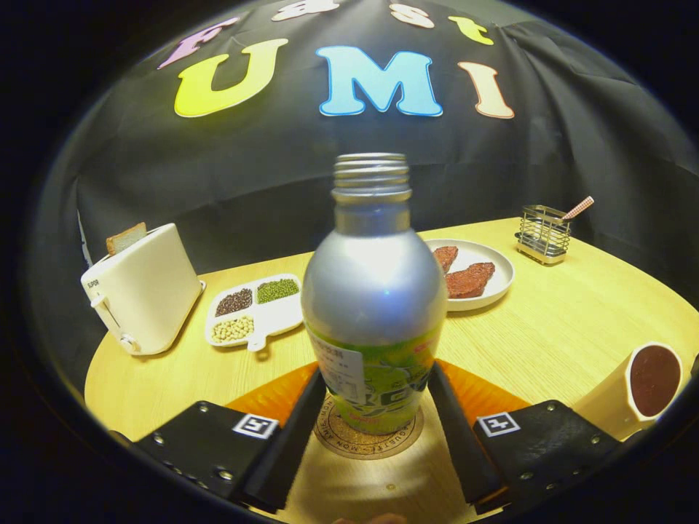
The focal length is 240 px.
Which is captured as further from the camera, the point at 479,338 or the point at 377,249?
the point at 479,338

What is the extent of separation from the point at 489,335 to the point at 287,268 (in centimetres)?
35.5

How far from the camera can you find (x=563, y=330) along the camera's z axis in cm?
17.2

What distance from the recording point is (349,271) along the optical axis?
0.255ft

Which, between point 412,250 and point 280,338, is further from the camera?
point 280,338

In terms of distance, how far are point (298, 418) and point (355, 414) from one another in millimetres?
45

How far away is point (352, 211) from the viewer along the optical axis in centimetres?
7.8

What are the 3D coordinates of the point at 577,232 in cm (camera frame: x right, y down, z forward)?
(81.5, -13.9, 55.9)

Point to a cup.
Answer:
(638, 389)

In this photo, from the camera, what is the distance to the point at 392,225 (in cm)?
8.0

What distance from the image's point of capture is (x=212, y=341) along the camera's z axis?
0.241m

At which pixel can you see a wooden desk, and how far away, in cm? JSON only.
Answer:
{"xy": [561, 327], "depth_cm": 17.7}

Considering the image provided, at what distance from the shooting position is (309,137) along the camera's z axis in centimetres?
45.4

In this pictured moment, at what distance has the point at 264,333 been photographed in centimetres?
25.1

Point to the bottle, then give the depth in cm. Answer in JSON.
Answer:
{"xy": [372, 306], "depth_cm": 7.4}

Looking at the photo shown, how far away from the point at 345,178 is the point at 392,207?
1.9 centimetres

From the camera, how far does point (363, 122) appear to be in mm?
464

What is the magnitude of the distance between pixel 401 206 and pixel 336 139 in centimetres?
48.9

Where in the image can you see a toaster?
(139,295)

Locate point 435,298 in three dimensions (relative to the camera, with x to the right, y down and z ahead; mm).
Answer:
(31, 15, 81)

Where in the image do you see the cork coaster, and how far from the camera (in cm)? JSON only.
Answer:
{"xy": [343, 443], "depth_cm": 11.8}

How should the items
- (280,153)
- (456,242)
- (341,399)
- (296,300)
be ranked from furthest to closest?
1. (280,153)
2. (456,242)
3. (296,300)
4. (341,399)
